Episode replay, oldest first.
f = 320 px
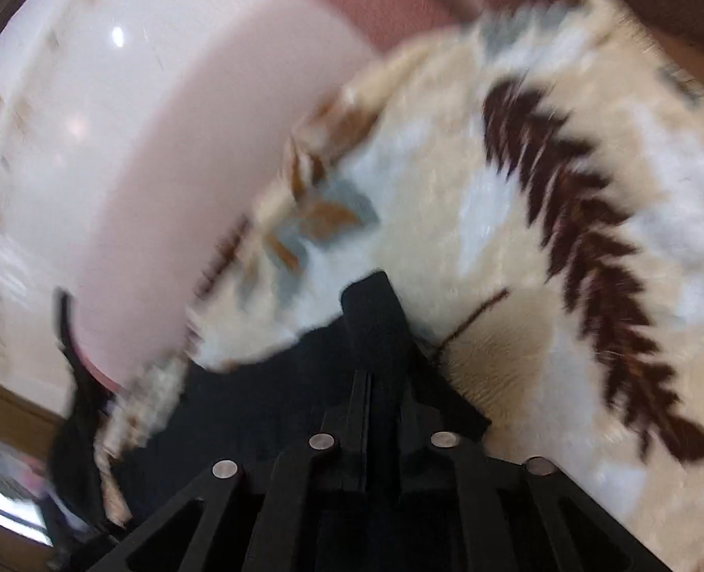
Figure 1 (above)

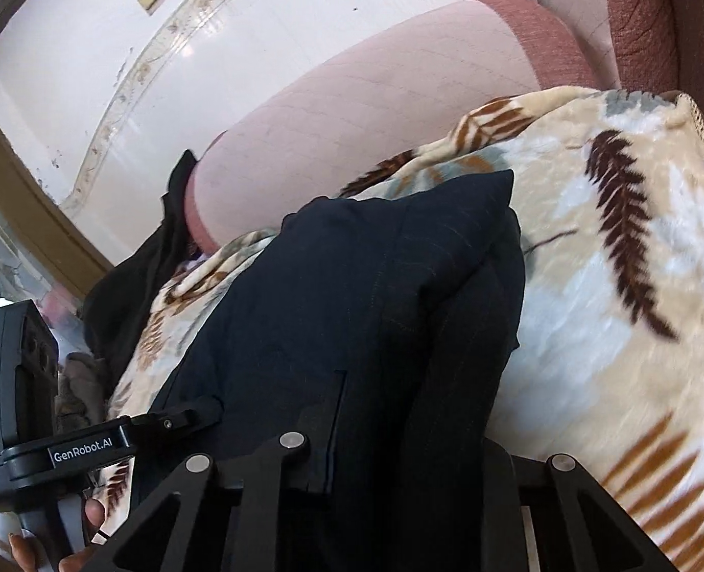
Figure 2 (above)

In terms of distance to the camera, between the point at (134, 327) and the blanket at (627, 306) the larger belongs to the point at (134, 327).
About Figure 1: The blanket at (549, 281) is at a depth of 111 millimetres.
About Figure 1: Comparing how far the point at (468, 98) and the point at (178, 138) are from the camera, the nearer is the point at (468, 98).
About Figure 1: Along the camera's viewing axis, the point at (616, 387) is 76 millimetres out.
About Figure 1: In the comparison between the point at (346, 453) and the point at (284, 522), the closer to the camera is the point at (284, 522).
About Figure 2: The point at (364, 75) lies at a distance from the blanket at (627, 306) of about 409 millimetres.
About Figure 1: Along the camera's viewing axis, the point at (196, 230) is 295 millimetres out.
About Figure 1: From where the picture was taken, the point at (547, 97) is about 112 millimetres away.
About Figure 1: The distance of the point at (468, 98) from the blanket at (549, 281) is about 128 millimetres.
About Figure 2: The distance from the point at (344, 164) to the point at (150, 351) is 502 millimetres.
